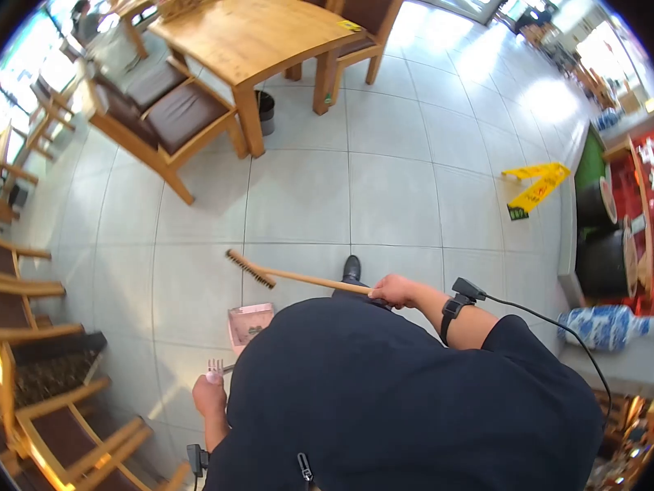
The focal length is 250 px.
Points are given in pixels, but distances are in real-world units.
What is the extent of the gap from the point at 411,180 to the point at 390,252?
1.750 ft

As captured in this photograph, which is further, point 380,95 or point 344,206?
point 380,95

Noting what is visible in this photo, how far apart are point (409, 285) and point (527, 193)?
1820 mm

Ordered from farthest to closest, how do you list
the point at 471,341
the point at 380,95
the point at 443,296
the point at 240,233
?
the point at 380,95, the point at 240,233, the point at 443,296, the point at 471,341

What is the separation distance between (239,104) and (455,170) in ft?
4.998

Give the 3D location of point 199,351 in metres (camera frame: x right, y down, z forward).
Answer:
(-0.711, 0.580, 1.176)

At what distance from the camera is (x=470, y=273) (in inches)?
61.30

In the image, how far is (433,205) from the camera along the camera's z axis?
5.208 ft

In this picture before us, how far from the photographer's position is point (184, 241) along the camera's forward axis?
4.433 feet

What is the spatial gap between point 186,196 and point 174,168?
25.5cm

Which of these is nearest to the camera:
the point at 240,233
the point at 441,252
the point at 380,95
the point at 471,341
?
the point at 471,341

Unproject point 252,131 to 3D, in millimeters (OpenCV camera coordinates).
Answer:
(-386, -604, 1183)

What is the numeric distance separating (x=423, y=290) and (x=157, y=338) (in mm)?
1499

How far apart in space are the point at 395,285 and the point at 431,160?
146.8 centimetres

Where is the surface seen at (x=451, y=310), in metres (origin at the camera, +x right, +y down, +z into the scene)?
(0.227, 0.113, 0.404)

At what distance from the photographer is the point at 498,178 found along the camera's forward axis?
1.719 metres

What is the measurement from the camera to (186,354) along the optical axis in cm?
117.4

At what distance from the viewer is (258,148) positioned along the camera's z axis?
137.0 cm

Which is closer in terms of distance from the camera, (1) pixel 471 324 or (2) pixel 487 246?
(1) pixel 471 324

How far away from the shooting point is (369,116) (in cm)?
162.2

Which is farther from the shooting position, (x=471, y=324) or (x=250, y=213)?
(x=250, y=213)

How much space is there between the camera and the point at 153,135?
2.864ft

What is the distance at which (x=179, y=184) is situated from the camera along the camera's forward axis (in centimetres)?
115.6
